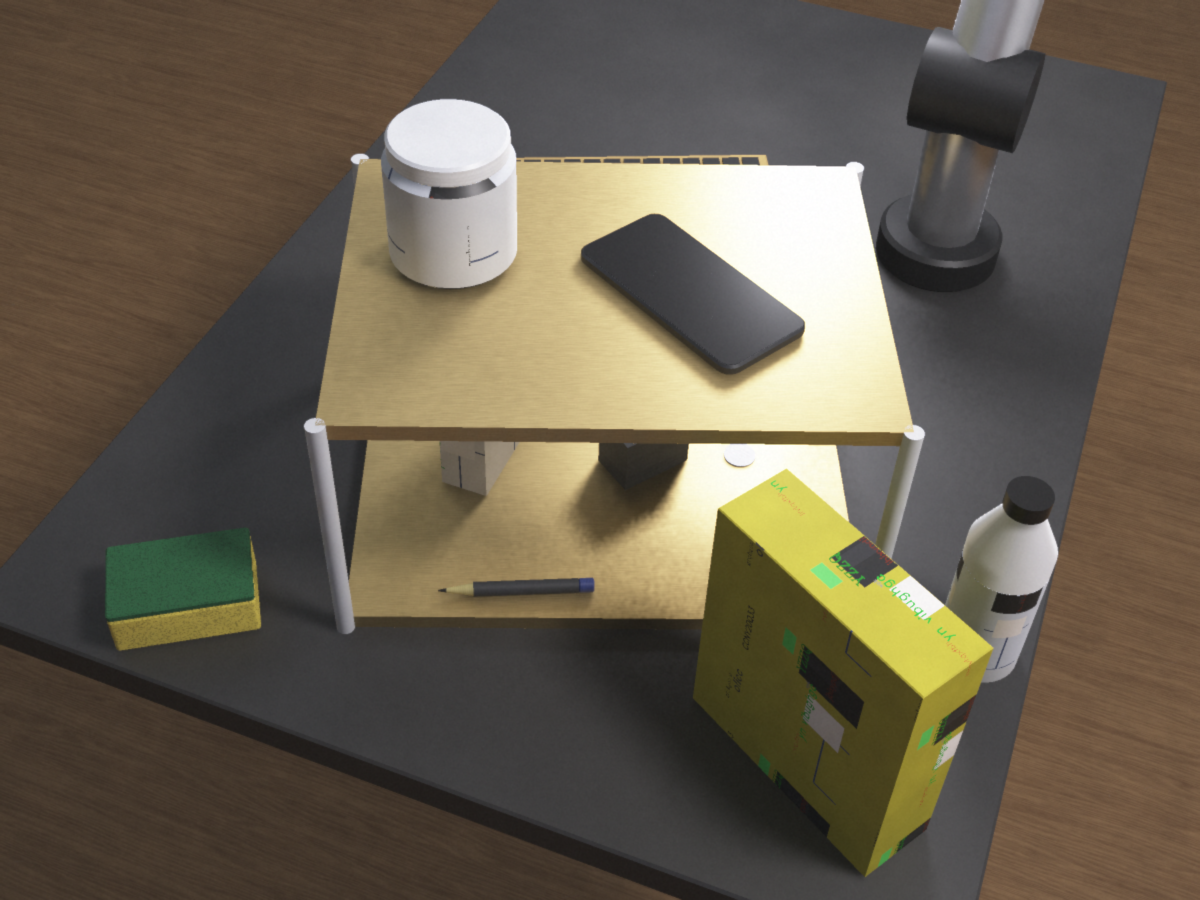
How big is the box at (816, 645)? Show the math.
True size: about 20.0 cm
Edge pixels: (714, 538), (944, 779)
Size in pixels = sqrt((944 - 714)^2 + (779 - 538)^2) = 333 px
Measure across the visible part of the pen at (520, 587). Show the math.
True size: about 11.0 cm
Edge pixels: (438, 590), (594, 585)
Size in pixels = sqrt((594 - 438)^2 + (590 - 585)^2) = 156 px
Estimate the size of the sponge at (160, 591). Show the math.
True size: about 10.2 cm
Edge pixels: (105, 600), (256, 578)
Size in pixels = sqrt((256 - 105)^2 + (600 - 578)^2) = 153 px
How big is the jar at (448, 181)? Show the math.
True size: about 12.3 cm
Edge pixels: (446, 99), (451, 288)
Size in pixels = sqrt((451 - 446)^2 + (288 - 99)^2) = 189 px
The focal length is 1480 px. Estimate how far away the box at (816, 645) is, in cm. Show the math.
Distance from the camera = focal length * true size / size in pixels = 1480 * 20.0 / 333 = 88.9 cm
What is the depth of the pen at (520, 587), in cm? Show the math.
Distance from the camera = focal length * true size / size in pixels = 1480 * 11.0 / 156 = 104.4 cm
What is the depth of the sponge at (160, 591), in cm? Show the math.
Distance from the camera = focal length * true size / size in pixels = 1480 * 10.2 / 153 = 98.7 cm
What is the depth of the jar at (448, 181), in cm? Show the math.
Distance from the camera = focal length * true size / size in pixels = 1480 * 12.3 / 189 = 96.3 cm
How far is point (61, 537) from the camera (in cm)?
109.6
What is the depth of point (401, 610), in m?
1.044
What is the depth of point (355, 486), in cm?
114.0
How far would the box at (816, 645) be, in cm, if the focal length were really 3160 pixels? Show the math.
Distance from the camera = focal length * true size / size in pixels = 3160 * 20.0 / 333 = 189.8 cm
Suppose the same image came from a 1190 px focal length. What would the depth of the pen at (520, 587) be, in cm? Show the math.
Distance from the camera = focal length * true size / size in pixels = 1190 * 11.0 / 156 = 83.9 cm
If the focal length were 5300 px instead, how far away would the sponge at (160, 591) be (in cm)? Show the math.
Distance from the camera = focal length * true size / size in pixels = 5300 * 10.2 / 153 = 353.3 cm
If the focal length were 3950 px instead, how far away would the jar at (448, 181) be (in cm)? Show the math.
Distance from the camera = focal length * true size / size in pixels = 3950 * 12.3 / 189 = 257.1 cm
